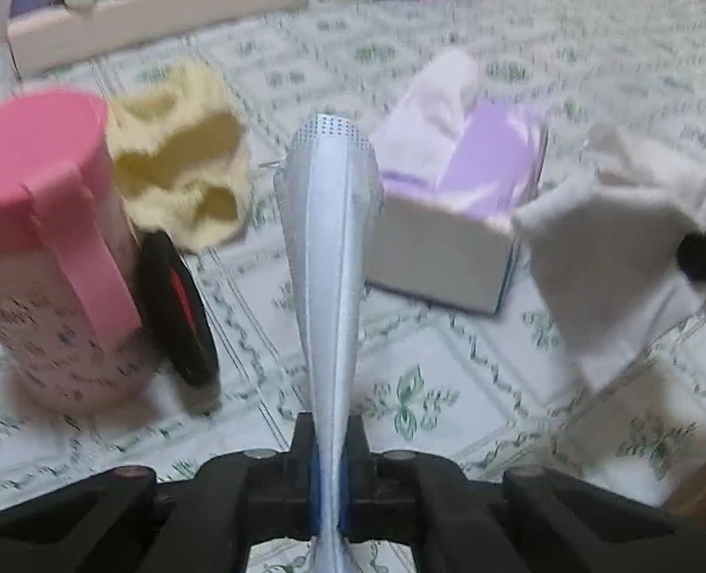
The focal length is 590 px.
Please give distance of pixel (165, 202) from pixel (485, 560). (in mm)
322
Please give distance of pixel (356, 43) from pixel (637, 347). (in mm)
483
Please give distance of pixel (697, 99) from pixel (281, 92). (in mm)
446
